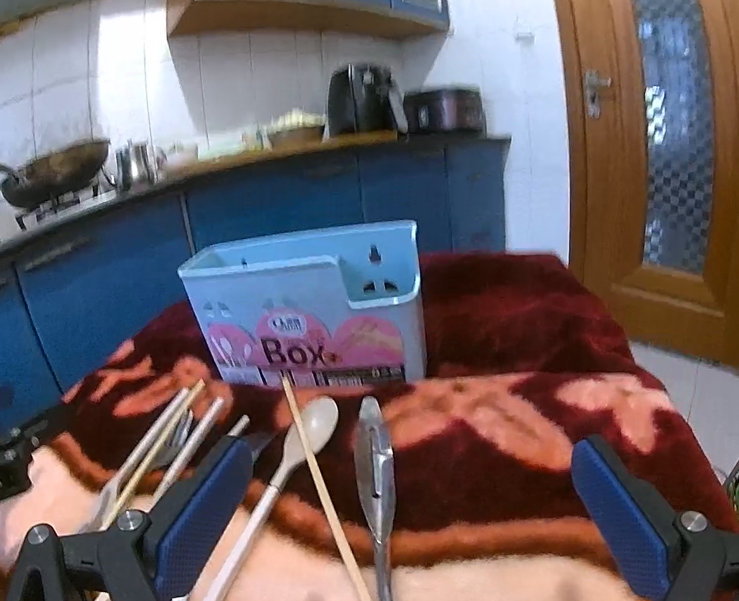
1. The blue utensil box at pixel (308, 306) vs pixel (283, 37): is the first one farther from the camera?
No.
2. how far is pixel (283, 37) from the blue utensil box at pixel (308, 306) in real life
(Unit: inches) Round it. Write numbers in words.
Fifty-six inches.
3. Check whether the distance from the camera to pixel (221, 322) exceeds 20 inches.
No.
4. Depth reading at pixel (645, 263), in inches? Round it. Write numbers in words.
Forty-six inches.
